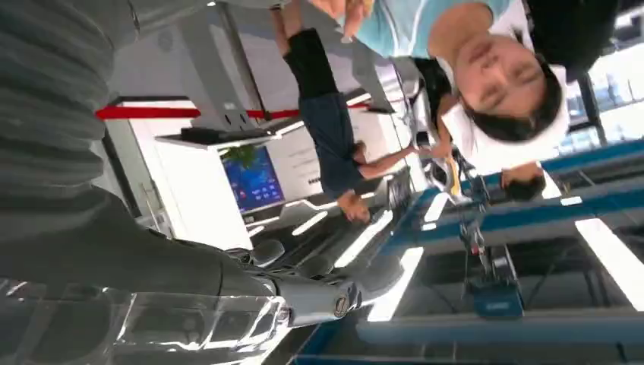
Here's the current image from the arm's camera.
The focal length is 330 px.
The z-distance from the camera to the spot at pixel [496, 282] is 5 ft.
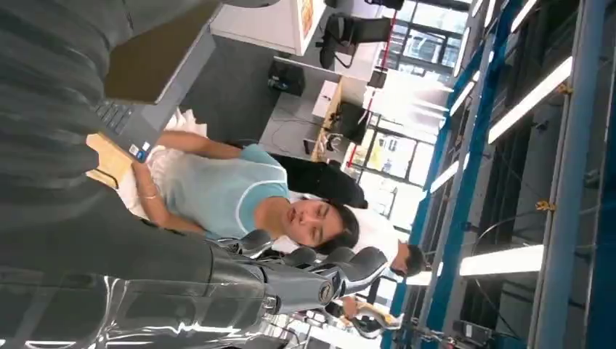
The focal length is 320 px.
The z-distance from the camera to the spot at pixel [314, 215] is 3 ft.
